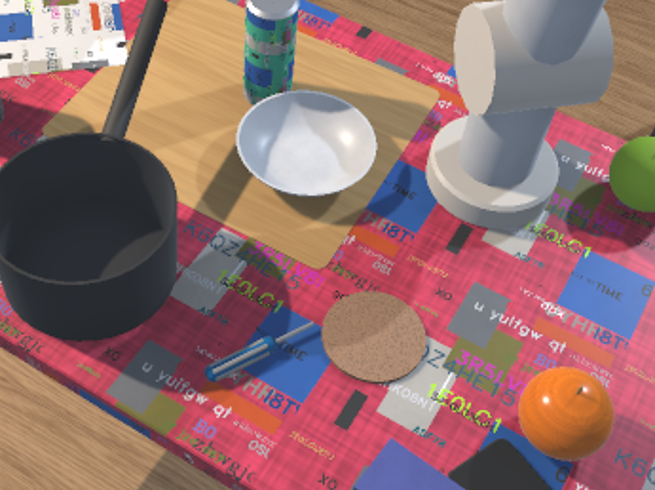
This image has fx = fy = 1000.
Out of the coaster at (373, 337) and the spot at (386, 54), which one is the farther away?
The spot at (386, 54).

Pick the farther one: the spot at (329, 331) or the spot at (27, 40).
I'd go with the spot at (27, 40).

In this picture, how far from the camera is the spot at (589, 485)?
About 85.6 cm.

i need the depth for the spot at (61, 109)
Around 105.3 cm.

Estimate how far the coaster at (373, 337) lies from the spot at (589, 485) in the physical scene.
That's roughly 22.2 cm.

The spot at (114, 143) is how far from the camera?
That's 91.4 cm.

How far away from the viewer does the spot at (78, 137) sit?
Estimated at 91.2 cm.

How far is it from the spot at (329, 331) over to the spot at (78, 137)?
About 29.2 cm.

